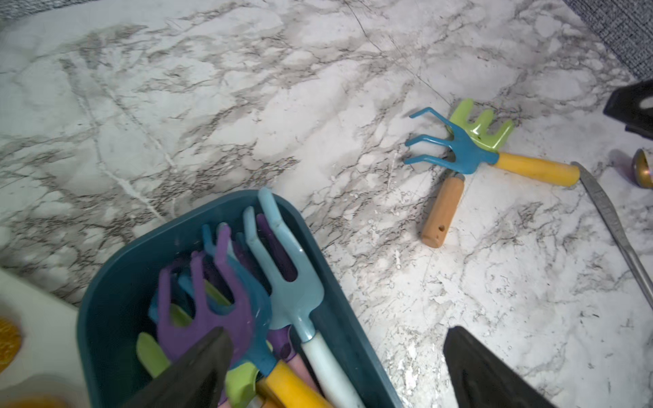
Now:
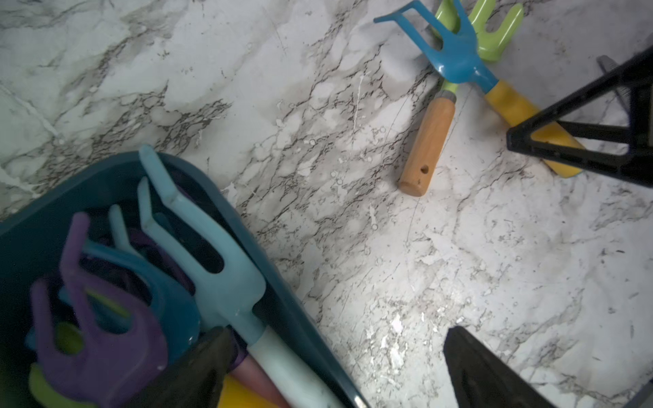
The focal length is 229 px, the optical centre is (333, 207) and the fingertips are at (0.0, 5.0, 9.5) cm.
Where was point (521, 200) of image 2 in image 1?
[514, 262]
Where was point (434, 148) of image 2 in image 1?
[449, 213]
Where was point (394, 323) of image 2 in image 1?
[410, 349]
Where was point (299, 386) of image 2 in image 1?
[337, 383]
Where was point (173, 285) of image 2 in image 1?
[258, 285]
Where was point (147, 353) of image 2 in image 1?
[240, 331]
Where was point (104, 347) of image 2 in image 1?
[208, 324]
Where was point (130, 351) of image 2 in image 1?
[228, 328]
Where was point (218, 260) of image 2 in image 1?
[293, 273]
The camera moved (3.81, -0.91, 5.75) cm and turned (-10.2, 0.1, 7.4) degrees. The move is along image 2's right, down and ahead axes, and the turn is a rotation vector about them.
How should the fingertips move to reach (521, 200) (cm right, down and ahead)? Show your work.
Same point in image 1: (514, 262)
Lens distortion: small
With the camera's turn undone = (514, 262) rotated by (10.2, -0.1, -7.4) degrees = (513, 197)
Shift in x = 513 − 521 = -8 px, too small to triangulate
Depth ≈ 20.0 cm
Right of the camera = (x − centre x) × depth ÷ focal length = (521 − 333) × 20.0 ÷ 229 = 16.4 cm
Down from the camera = (y − centre y) × depth ÷ focal length = (200 − 207) × 20.0 ÷ 229 = -0.6 cm
Offset = (right, down, depth) − fingertips = (16.4, -0.6, 20.0) − (0.0, 5.0, 9.5) = (16.4, -5.6, 10.5) cm
Between the fingers? no
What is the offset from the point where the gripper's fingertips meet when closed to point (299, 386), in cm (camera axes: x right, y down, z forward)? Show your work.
Same point in image 1: (337, 383)
Lens distortion: small
With the camera's turn undone = (337, 383) rotated by (10.2, -0.1, -7.4) degrees = (354, 324)
Shift in y = 324 − 386 = -62 px
Pixels from centre = 324 − 207 = 117 px
Depth = (focal length × move down − pixels from centre × move ahead) ÷ shift = (229 × (-0.91) − 117 × 5.75) ÷ (-62) = (-208.39 − 672.75) ÷ (-62) = -881.14 ÷ (-62) = 14.2 cm
Right of the camera ≈ -2.2 cm
Down from the camera ≈ 10.4 cm
Offset = (right, down, depth) − fingertips = (-2.2, 10.4, 14.2) − (0.0, 5.0, 9.5) = (-2.2, 5.4, 4.7) cm
Between the fingers? no
